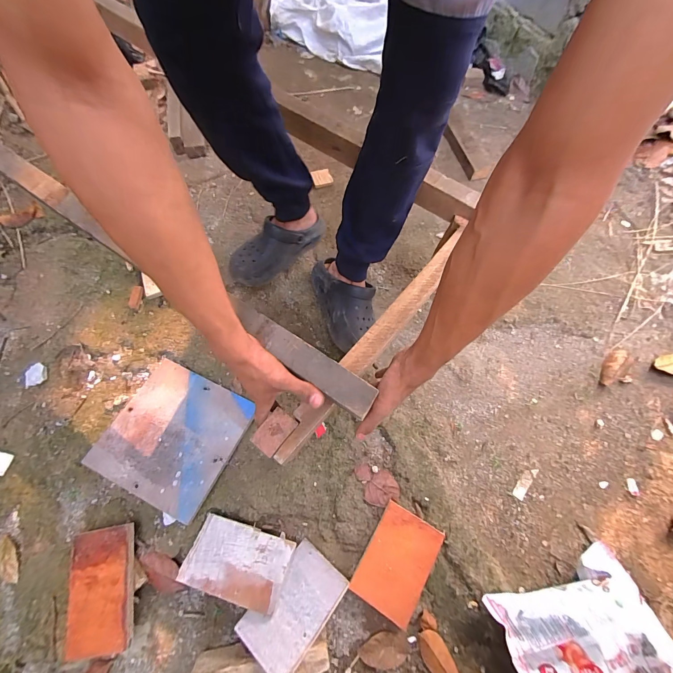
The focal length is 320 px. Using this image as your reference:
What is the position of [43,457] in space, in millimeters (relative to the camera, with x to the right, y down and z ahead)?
(-598, 248, 659)

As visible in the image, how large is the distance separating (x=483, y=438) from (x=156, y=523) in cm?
68.6

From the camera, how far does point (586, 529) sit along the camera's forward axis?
630mm

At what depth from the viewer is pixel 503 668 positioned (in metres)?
0.543

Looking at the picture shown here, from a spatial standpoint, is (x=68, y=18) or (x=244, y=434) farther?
(x=244, y=434)

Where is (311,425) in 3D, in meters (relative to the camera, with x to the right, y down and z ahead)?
(-0.035, 0.127, 0.458)

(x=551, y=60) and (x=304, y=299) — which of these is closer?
(x=304, y=299)

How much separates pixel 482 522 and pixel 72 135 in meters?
0.798

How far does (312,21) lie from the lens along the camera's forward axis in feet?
4.094

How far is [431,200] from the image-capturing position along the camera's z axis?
2.060 feet

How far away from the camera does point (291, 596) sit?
0.554m

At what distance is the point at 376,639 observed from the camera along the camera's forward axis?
56.6 centimetres

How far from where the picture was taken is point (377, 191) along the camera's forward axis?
565 millimetres

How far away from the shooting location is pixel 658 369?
2.505 ft

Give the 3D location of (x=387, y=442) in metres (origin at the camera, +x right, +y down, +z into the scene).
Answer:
(0.108, 0.226, 0.684)

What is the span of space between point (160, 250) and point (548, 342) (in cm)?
85.1

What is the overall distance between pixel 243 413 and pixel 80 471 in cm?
34.6

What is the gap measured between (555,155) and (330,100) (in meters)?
1.212

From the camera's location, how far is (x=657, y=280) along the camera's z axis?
843 millimetres

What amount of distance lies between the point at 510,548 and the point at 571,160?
27.18 inches

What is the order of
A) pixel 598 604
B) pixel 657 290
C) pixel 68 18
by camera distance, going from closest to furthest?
pixel 68 18 → pixel 598 604 → pixel 657 290

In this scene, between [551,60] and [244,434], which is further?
[551,60]

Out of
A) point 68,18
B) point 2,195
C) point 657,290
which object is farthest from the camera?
point 2,195
